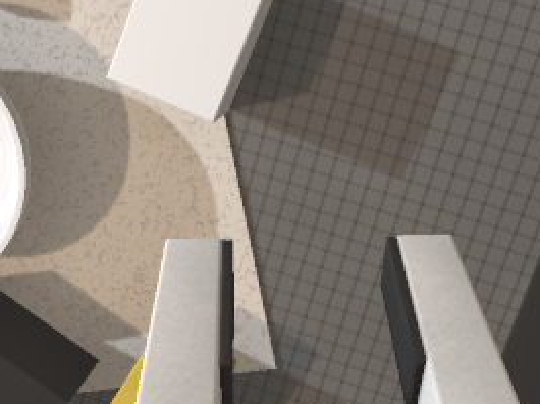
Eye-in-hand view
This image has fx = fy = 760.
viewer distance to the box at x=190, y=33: 333 millimetres
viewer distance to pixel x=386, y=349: 406 millimetres
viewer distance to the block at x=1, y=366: 380 millimetres
